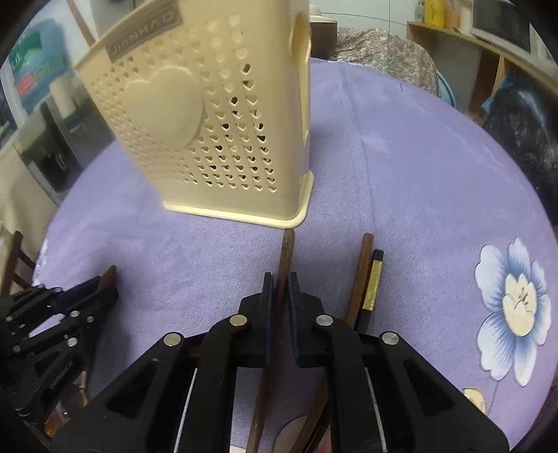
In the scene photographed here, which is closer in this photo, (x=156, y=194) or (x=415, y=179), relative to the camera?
(x=415, y=179)

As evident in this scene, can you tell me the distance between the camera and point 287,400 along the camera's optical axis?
0.289 ft

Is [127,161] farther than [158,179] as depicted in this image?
Yes

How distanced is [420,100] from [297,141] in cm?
32.0

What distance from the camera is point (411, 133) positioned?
0.671 feet

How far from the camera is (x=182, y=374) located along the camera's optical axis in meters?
0.054

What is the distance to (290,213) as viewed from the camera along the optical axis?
0.146 m

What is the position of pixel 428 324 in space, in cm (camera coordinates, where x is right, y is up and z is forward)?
(9.3, -6.2, 10.0)

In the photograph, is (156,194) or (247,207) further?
(156,194)

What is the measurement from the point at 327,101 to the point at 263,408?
1.088 feet

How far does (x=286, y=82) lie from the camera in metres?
0.071

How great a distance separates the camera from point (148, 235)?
0.542ft

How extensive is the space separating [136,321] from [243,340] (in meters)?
0.110

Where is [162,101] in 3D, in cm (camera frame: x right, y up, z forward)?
(-5.8, 6.0, 8.1)

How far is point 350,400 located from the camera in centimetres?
4.0

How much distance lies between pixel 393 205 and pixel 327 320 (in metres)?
0.117

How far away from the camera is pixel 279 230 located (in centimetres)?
15.3
